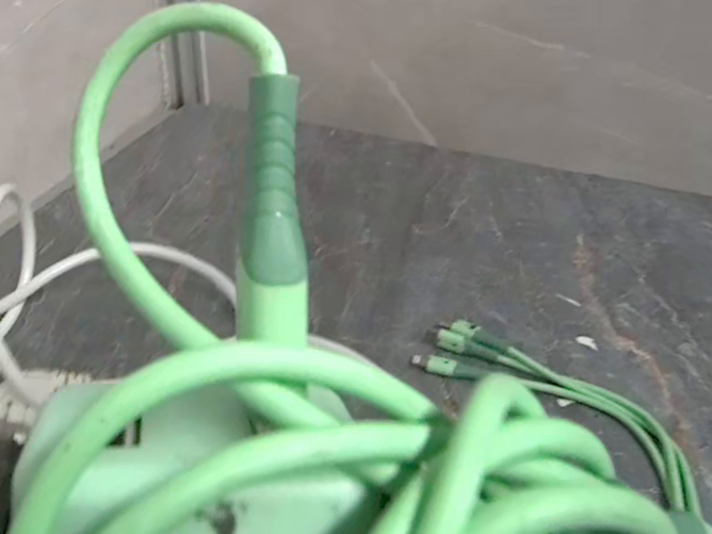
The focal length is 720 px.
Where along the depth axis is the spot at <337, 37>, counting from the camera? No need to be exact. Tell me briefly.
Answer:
66 centimetres, roughly.
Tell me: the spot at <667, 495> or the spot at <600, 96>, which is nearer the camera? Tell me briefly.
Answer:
Going with the spot at <667, 495>.
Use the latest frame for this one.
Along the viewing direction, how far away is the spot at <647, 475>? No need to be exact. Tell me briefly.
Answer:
Close to 37 centimetres.
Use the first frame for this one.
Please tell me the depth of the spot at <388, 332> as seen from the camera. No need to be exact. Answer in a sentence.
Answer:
It's roughly 44 centimetres from the lens.
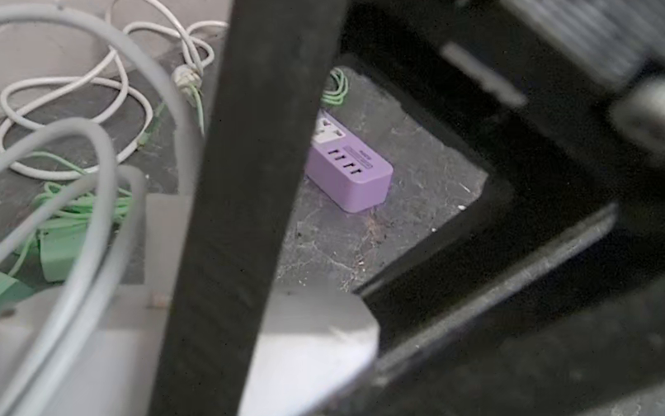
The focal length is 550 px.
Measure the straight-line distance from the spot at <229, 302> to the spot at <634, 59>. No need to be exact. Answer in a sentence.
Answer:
It comes to 4 centimetres.
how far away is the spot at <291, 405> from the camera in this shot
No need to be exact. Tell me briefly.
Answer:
Looks like 6 centimetres.
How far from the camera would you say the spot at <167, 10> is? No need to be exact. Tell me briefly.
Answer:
About 66 centimetres.
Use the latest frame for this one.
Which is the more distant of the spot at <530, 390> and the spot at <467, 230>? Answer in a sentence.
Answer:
The spot at <467, 230> is more distant.
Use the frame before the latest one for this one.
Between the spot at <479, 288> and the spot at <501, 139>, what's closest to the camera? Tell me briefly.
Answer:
Closer: the spot at <479, 288>
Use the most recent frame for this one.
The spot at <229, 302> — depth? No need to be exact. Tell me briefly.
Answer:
Looks like 6 centimetres.
